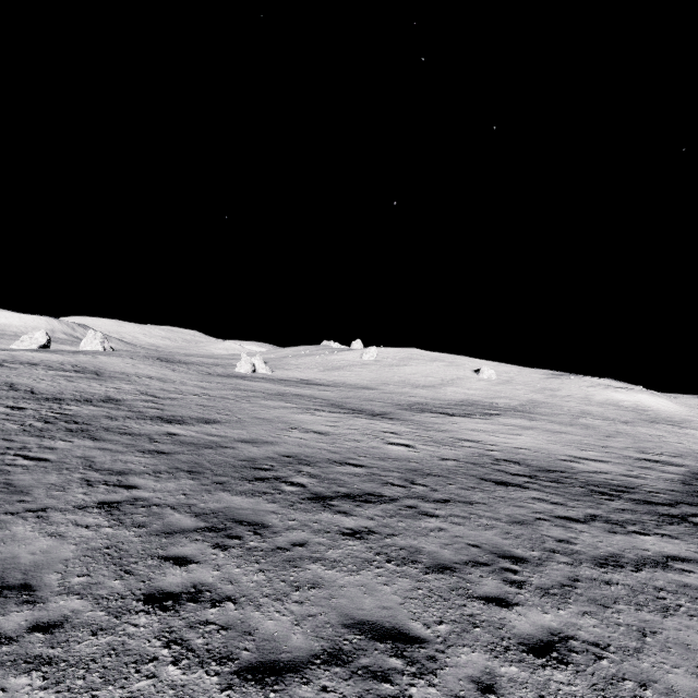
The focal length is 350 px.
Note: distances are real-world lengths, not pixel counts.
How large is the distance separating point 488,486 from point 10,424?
19.0 m

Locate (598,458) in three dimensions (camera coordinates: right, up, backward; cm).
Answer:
(1525, -671, -2136)

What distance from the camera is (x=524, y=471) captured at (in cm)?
1614

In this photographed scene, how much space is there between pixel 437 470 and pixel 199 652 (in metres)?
11.7

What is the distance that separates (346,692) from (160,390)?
1142 inches

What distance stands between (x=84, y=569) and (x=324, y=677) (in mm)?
4414

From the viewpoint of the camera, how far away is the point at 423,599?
6090 mm

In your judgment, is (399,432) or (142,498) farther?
(399,432)

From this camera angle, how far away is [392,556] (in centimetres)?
738

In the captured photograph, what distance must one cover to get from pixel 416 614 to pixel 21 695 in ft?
16.5

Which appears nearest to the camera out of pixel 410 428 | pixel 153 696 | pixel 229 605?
pixel 153 696

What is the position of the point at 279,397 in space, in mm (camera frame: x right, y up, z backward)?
(-6542, -4585, -32969)

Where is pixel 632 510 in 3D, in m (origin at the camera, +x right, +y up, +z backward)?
(9.91, -5.67, -12.23)

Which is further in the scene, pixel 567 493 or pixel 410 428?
pixel 410 428

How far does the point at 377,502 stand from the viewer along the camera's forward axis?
1036 centimetres

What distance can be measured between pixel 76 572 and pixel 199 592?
6.93ft

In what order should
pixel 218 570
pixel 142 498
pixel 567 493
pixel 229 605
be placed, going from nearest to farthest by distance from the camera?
1. pixel 229 605
2. pixel 218 570
3. pixel 142 498
4. pixel 567 493

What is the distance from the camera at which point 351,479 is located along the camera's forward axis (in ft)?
40.1

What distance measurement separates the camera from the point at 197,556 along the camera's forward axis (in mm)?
6590

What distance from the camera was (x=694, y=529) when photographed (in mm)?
11086

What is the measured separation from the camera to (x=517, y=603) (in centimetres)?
627

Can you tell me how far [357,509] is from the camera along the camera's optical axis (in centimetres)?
962

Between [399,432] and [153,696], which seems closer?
[153,696]
